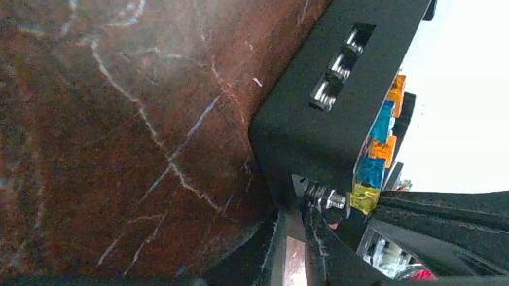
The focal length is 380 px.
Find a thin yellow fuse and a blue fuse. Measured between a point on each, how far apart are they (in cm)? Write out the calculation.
Thin yellow fuse: at (365, 197), depth ~ 15.1 cm
Blue fuse: at (371, 169), depth ~ 15.7 cm
Difference across the image ~ 1.2 cm
Depth difference = 15.7 - 15.1 = 0.6 cm
Straight-line distance = sqrt(difference across the image**2 + depth difference**2) = sqrt(1.2**2 + 0.6**2) = 1.3 cm
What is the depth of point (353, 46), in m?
0.118
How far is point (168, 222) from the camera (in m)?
0.088
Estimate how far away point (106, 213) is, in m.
0.069
